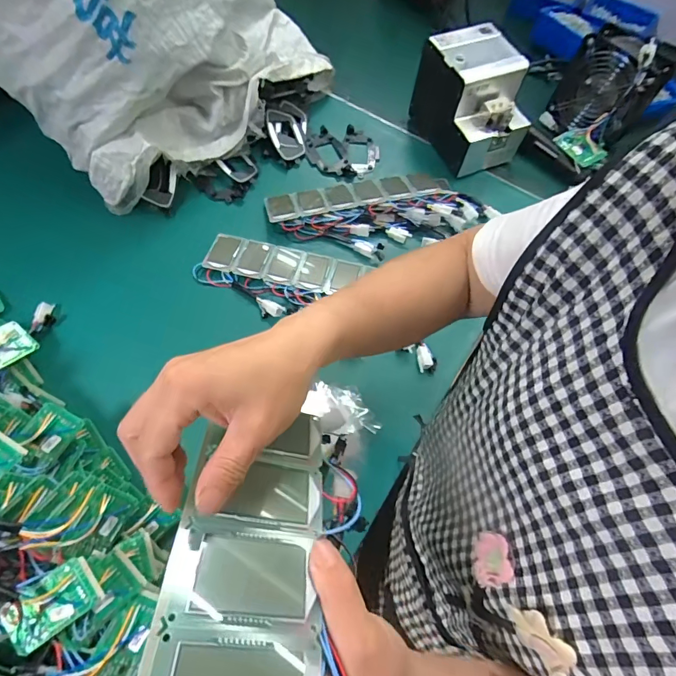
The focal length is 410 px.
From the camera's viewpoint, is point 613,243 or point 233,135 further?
point 233,135

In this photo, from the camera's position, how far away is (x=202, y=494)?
8.09 inches

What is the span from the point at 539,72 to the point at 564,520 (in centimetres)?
96.2

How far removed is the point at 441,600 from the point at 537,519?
19.2cm

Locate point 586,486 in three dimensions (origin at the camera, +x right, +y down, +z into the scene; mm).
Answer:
(136, 82, 223)

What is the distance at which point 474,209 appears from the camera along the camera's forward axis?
2.265 feet

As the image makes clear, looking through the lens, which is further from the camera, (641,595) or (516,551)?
(516,551)

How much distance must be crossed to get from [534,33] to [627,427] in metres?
1.018

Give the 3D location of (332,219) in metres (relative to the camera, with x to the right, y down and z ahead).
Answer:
(-0.010, -0.195, 0.680)

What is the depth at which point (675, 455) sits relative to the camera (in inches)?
7.38

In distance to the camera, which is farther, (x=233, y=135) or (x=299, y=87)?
(x=299, y=87)

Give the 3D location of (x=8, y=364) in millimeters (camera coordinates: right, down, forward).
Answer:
(-426, 35, 524)

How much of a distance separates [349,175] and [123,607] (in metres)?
0.697

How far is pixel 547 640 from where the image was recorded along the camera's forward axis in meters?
0.217

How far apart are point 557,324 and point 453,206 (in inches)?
18.56

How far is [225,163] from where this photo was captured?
28.43 inches

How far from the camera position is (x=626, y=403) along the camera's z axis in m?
0.210

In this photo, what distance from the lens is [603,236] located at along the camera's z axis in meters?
0.245

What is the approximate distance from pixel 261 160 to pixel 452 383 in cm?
51.2

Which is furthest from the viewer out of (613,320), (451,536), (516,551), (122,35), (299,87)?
(299,87)

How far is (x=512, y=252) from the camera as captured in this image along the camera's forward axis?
0.295 m

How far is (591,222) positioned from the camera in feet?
0.823

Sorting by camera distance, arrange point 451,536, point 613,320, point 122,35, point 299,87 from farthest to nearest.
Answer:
point 299,87 > point 122,35 > point 451,536 > point 613,320
